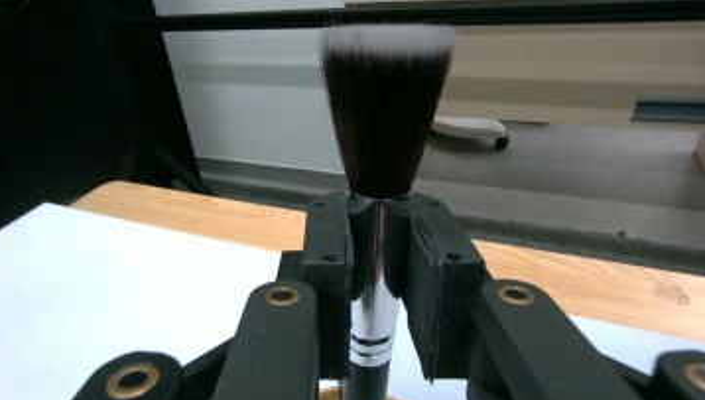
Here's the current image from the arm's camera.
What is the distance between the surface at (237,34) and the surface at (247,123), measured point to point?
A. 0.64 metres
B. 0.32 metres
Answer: B.
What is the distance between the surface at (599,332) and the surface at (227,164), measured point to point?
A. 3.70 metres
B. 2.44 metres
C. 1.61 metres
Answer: C.
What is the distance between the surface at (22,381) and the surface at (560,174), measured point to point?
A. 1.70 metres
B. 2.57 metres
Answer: A.
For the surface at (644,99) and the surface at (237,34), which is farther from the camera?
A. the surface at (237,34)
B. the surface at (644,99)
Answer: A.
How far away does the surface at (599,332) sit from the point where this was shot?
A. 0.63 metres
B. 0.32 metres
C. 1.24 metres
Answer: B.
